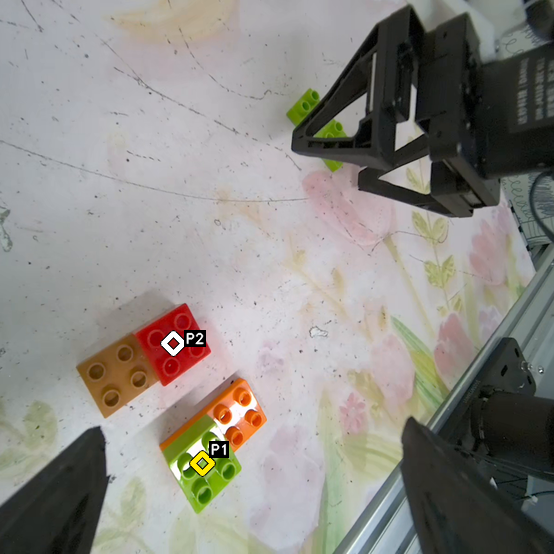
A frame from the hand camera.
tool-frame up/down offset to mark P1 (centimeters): 8.0 down
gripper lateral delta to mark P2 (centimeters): 4.6 left
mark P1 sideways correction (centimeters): 2.9 left
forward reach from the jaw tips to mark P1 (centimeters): 4.7
